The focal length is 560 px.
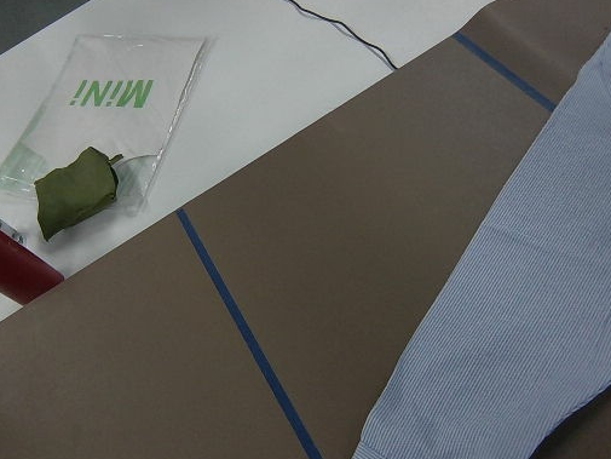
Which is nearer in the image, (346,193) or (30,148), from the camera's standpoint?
(346,193)

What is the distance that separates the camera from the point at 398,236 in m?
0.573

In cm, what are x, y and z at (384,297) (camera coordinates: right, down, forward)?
(7.5, 6.5, 54.4)

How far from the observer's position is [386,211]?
0.590 meters

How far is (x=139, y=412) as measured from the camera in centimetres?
54.3

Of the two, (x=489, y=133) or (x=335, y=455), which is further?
(x=489, y=133)

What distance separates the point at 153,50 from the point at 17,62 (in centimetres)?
30.1

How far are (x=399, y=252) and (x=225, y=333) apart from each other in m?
0.192

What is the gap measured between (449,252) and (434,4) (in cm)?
50.2

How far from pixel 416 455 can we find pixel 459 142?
326 mm

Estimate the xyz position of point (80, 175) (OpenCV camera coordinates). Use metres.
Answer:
(-0.330, -0.080, 0.815)

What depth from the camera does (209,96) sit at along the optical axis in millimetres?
900

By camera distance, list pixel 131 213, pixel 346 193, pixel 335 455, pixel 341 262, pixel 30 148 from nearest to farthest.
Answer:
pixel 335 455 → pixel 341 262 → pixel 346 193 → pixel 131 213 → pixel 30 148

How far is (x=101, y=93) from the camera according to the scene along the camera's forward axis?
96.6 centimetres

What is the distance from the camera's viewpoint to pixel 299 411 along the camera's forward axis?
0.508 metres

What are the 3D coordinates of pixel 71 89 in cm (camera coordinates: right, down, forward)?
(-41.7, -25.1, 99.2)

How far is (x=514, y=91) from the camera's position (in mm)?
628

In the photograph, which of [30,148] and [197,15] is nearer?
[30,148]

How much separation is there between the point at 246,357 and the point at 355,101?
32.9cm

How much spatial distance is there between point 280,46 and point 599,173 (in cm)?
54.9

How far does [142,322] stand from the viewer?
59.3cm

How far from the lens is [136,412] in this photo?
0.544m

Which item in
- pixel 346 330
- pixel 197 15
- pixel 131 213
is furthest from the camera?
pixel 197 15
